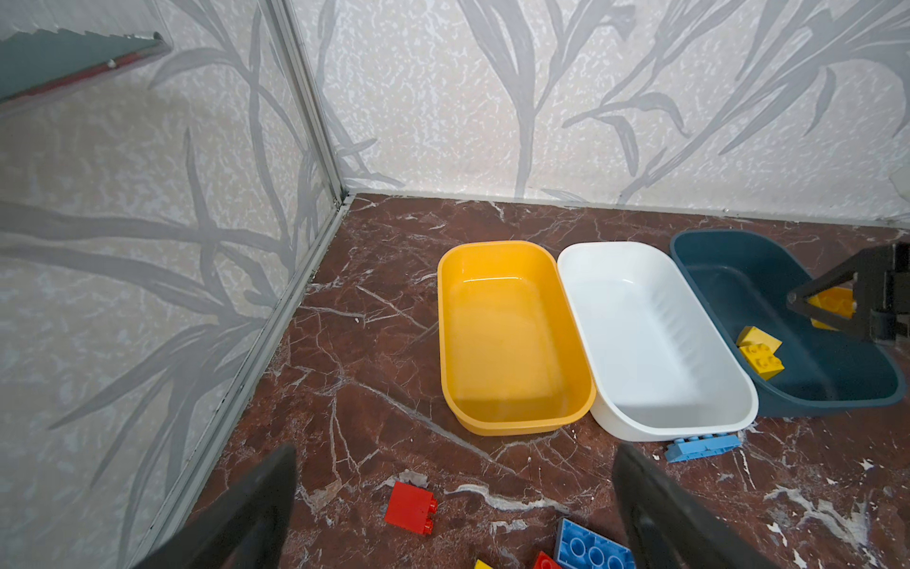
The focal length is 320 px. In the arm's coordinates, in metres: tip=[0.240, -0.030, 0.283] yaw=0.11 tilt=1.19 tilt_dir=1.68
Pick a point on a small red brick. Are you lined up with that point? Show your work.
Small red brick: at (410, 508)
Going straight down, the gripper lands at: (453, 550)
Gap right in the image ≈ -0.040 m
Gap up in the image ≈ 0.028 m
Image right, in the arm's axes = (cos(yaw), sin(yaw)) = (cos(0.11), sin(0.11)) = (0.994, 0.110)
Image up, in the arm's axes = (-sin(yaw), cos(yaw)) = (-0.110, 0.994)
Move = gap right × image right + gap up × image up = -0.040 × (0.994, 0.110) + 0.028 × (-0.110, 0.994) = (-0.043, 0.023) m
Target = tip + move = (0.240, -0.030) + (-0.043, 0.023) = (0.197, -0.007) m
Distance to move = √((-0.043)² + 0.023²) = 0.049 m
Lined up (within 0.02 m)? 0.049 ≥ 0.02, so no
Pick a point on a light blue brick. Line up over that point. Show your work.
Light blue brick: at (702, 446)
Going straight down, the gripper lands at: (453, 550)
Gap right in the image ≈ 0.253 m
Gap up in the image ≈ 0.072 m
Image right, in the arm's axes = (cos(yaw), sin(yaw)) = (cos(0.11), sin(0.11)) = (0.994, 0.110)
Image up, in the arm's axes = (-sin(yaw), cos(yaw)) = (-0.110, 0.994)
Move = gap right × image right + gap up × image up = 0.253 × (0.994, 0.110) + 0.072 × (-0.110, 0.994) = (0.244, 0.099) m
Target = tip + move = (0.240, -0.030) + (0.244, 0.099) = (0.484, 0.069) m
Distance to move = √(0.244² + 0.099²) = 0.263 m
Lined up already (within 0.02 m)? 0.263 ≥ 0.02, so no
